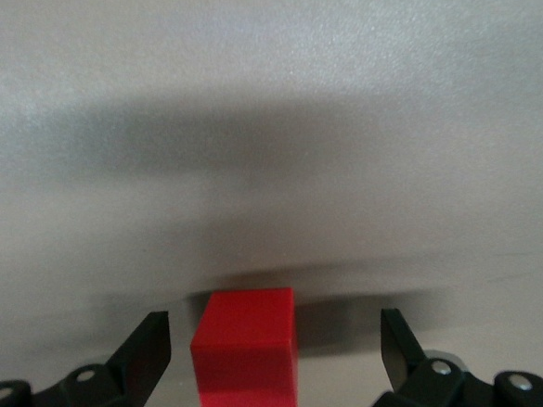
Estimate the left/right move needed to align the gripper with the red cube.
Answer:
left by 0.9 centimetres
